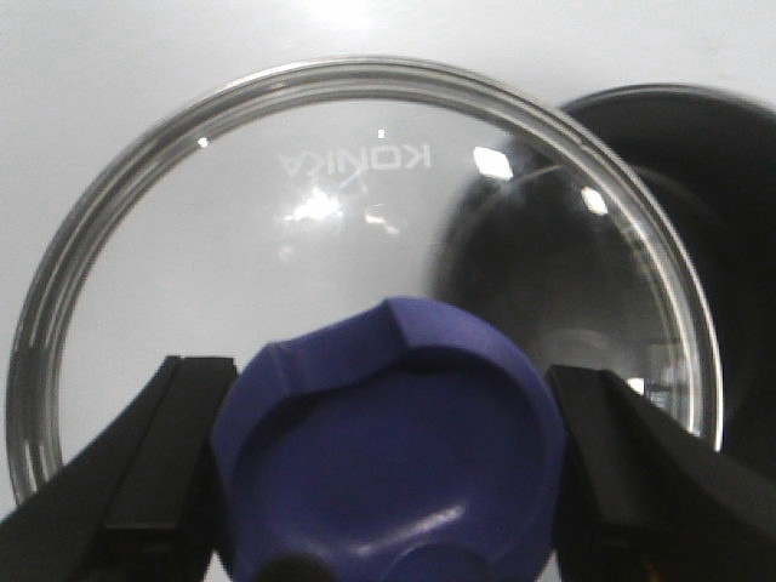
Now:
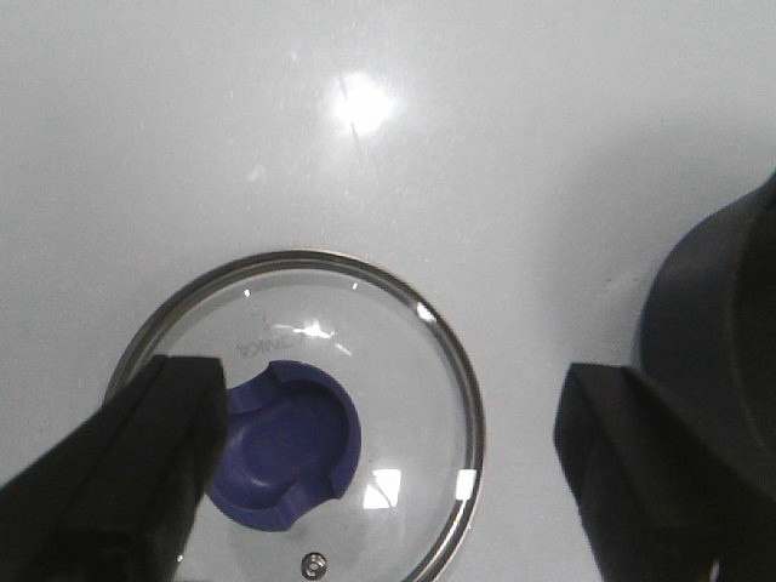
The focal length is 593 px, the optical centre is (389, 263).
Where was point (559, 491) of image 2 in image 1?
hidden
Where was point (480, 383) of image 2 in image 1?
hidden
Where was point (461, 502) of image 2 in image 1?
hidden
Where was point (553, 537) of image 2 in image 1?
hidden
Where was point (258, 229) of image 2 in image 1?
hidden
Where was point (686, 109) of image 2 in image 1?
[521, 50]
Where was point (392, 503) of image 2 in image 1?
hidden
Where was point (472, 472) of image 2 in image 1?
hidden
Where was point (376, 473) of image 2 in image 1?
hidden
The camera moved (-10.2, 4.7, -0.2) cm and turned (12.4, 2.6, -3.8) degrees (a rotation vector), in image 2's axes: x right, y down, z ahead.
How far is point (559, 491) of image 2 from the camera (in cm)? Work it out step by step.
In image 1: hidden, so can't triangulate
Estimated depth ≈ 27.4 cm
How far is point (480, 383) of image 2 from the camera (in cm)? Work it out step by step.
In image 1: hidden, so can't triangulate
Estimated depth ≈ 28.7 cm
